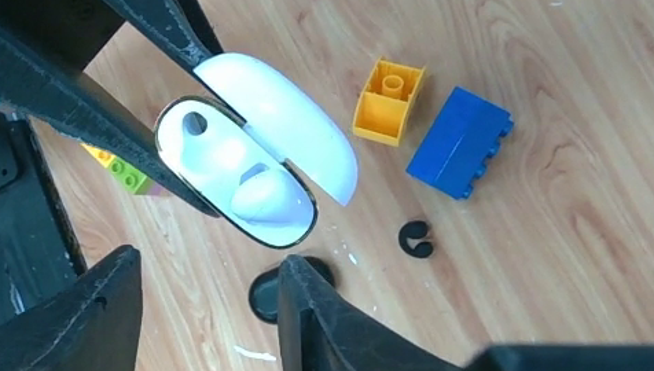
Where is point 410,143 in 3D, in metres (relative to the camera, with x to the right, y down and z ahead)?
(0.057, -0.030, 0.435)

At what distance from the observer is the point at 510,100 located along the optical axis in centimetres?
42.3

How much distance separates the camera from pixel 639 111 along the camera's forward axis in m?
0.408

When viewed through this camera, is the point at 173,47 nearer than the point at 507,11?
Yes

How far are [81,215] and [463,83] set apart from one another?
326 millimetres

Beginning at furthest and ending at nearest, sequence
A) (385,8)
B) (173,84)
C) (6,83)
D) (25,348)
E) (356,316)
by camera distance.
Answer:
(173,84) → (385,8) → (6,83) → (356,316) → (25,348)

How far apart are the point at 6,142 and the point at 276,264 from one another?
0.273 m

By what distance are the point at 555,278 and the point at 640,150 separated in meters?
0.096

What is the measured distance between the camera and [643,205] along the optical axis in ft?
1.333

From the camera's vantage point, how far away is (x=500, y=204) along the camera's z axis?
16.64 inches

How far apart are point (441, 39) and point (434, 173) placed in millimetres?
101

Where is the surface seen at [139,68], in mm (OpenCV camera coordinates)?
(-158, -99, 480)

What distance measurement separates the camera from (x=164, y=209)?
1.546ft

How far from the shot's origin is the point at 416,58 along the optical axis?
43.7 cm

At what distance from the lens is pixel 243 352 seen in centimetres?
45.5

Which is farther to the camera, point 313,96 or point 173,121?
point 313,96

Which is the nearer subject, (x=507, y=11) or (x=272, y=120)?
(x=272, y=120)

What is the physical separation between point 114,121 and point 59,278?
387 mm

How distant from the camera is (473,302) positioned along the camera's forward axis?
1.391ft

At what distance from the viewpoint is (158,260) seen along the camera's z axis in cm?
47.2

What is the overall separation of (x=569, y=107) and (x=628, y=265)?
107mm

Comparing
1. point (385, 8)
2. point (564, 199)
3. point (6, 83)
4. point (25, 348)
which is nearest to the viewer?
point (25, 348)

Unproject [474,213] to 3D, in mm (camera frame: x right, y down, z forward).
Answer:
(99, 19, 426)
